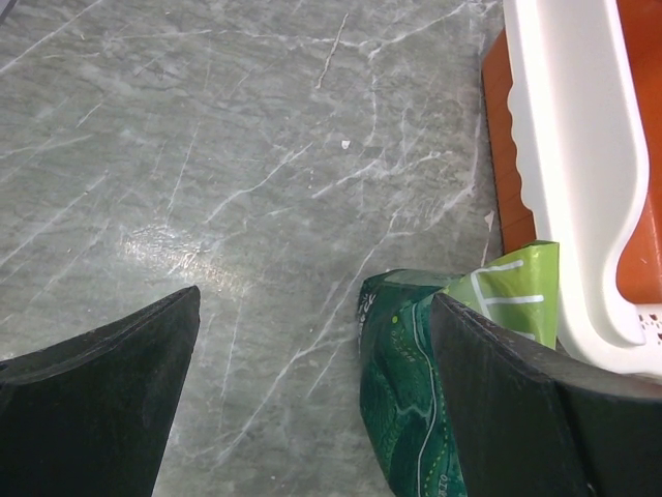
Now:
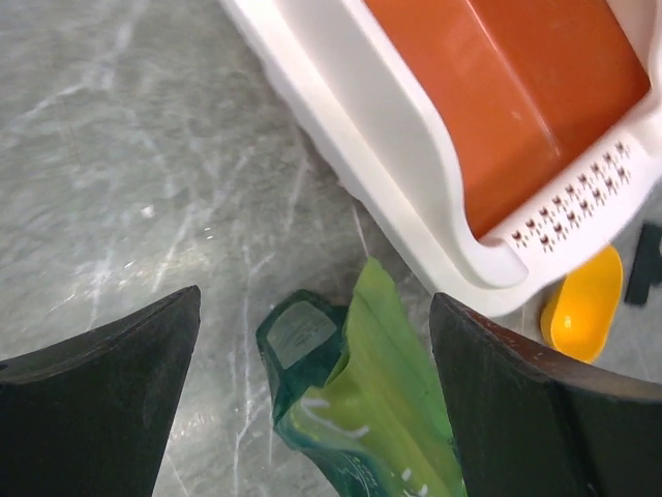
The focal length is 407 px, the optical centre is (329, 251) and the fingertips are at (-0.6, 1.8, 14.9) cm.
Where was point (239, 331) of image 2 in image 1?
[352, 271]
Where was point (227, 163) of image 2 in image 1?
[416, 151]
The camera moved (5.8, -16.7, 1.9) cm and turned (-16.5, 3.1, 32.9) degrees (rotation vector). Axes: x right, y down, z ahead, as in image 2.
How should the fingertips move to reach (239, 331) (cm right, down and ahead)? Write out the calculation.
Same point in image 1: (352, 271)
Lens distortion: small
Corrected for the turn = (352, 271) rotated by (16.5, -3.1, -32.9) degrees = (305, 148)
Parallax in y = 148 - 331 = -183 px
Pixels from centre = 148 - 251 = -103 px
Depth = (focal length * move down - pixels from centre * move ahead) / parallax = (407 * (-16.7) - (-103) * 1.9) / (-183) = (-6796.9 - (-195.7)) / (-183) = -6601.2 / (-183) = 36.1 cm
Right of the camera = (x - centre x) * depth / focal length = (239 - 329) * 36.1 / 407 = -8.0 cm
Down from the camera = (y - centre y) * depth / focal length = (331 - 251) * 36.1 / 407 = 7.1 cm
Offset = (right, down, depth) - fingertips = (-8.0, 7.1, 36.1) - (-0.6, 1.8, 14.9) = (-7.4, 5.3, 21.2) cm
If I closed now, would that point be between the fingertips? no
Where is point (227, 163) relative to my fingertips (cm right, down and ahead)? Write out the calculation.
Same point in image 1: (416, 151)
Lens distortion: small
Corrected for the turn = (416, 151) rotated by (16.5, -3.1, -32.9) degrees = (292, -10)
Parallax in y = -10 - 163 = -173 px
Pixels from centre = -10 - 251 = -261 px
Depth = (focal length * move down - pixels from centre * move ahead) / parallax = (407 * (-16.7) - (-261) * 1.9) / (-173) = (-6796.9 - (-495.9)) / (-173) = -6301 / (-173) = 36.4 cm
Right of the camera = (x - centre x) * depth / focal length = (227 - 329) * 36.4 / 407 = -9.1 cm
Down from the camera = (y - centre y) * depth / focal length = (163 - 251) * 36.4 / 407 = -7.9 cm
Offset = (right, down, depth) - fingertips = (-9.1, -7.9, 36.4) - (-0.6, 1.8, 14.9) = (-8.5, -9.7, 21.5) cm
If I closed now, would that point be between the fingertips? no
